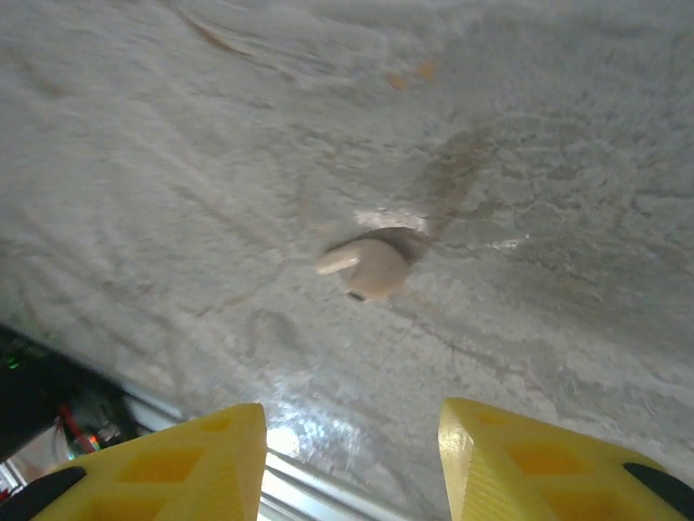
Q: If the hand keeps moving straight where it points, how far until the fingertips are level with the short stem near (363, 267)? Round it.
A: 0.04 m.
